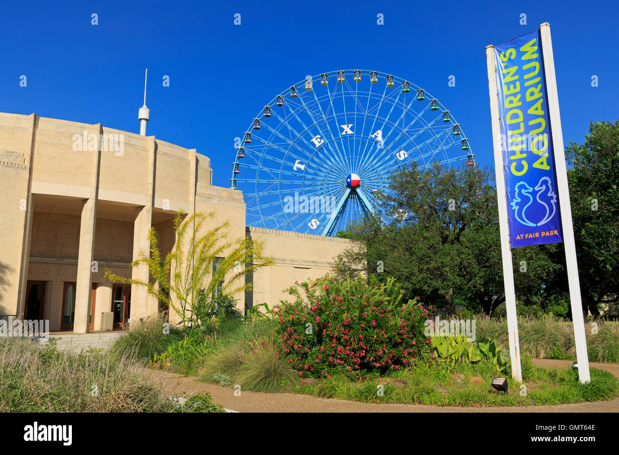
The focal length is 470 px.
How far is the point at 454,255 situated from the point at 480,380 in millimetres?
14124

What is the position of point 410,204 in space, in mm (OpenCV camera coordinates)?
(5604, -1253, 26219)

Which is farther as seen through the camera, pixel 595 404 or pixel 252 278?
pixel 252 278

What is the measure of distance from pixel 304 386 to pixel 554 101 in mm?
7830

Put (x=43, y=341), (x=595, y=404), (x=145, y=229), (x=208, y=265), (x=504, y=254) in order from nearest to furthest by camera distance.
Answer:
1. (x=595, y=404)
2. (x=504, y=254)
3. (x=43, y=341)
4. (x=208, y=265)
5. (x=145, y=229)

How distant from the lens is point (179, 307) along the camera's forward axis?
23.3 meters

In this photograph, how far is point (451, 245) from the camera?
23.8 meters

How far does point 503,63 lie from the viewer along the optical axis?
34.6ft

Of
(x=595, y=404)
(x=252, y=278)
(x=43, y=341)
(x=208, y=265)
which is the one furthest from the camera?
(x=252, y=278)

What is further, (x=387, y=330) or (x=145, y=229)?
(x=145, y=229)

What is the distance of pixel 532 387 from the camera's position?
9.47 meters

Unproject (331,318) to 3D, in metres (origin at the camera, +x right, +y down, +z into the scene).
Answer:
(0.47, 1.98, 10.27)

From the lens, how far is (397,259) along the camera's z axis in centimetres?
2414

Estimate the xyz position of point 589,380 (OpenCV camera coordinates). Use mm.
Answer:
(5401, 2956, 9141)

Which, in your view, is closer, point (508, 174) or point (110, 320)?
point (508, 174)

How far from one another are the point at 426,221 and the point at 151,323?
16.2 metres

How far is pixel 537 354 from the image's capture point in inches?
597

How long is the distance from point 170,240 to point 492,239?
17569 mm

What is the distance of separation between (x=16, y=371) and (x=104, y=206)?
725 inches

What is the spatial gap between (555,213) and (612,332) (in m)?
8.70

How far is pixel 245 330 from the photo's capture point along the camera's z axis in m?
12.8

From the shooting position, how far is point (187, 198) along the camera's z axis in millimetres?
25312

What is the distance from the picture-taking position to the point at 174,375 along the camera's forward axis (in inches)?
462
